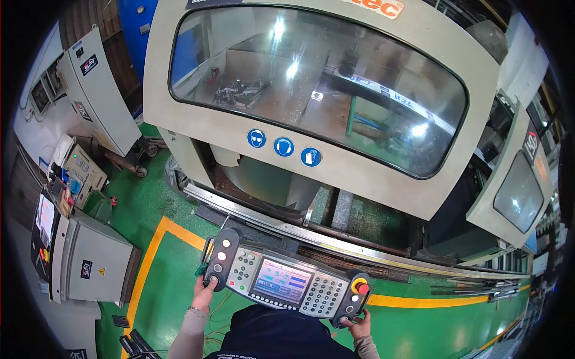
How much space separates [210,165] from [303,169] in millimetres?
908

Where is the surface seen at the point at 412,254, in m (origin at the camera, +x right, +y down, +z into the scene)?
(0.882, 0.540, 1.059)

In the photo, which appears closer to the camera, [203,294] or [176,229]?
[203,294]

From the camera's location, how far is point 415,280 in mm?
1429

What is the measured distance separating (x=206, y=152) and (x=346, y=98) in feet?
2.82

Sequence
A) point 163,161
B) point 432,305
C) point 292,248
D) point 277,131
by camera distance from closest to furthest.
point 277,131 → point 292,248 → point 432,305 → point 163,161

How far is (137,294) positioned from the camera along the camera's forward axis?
3.612 ft

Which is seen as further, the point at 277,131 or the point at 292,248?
the point at 292,248

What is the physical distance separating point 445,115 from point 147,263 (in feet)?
10.69

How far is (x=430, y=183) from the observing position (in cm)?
36.6

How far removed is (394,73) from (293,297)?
2742 mm

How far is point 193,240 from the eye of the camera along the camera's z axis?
1.39m

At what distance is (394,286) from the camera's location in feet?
4.51

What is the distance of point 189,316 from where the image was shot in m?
0.35

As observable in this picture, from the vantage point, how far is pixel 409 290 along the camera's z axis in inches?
54.63

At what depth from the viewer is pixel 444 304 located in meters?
1.21

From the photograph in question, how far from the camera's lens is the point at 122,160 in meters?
1.44

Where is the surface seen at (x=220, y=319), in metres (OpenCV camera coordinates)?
(-0.612, 1.180, 1.159)

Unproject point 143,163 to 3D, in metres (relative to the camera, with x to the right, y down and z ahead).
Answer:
(-1.686, -0.204, 1.584)

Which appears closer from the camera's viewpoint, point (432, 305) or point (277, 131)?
point (277, 131)

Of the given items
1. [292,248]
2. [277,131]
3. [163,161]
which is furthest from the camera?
[163,161]

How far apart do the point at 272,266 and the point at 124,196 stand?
2.24 m

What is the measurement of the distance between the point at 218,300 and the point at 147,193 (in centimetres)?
138.1
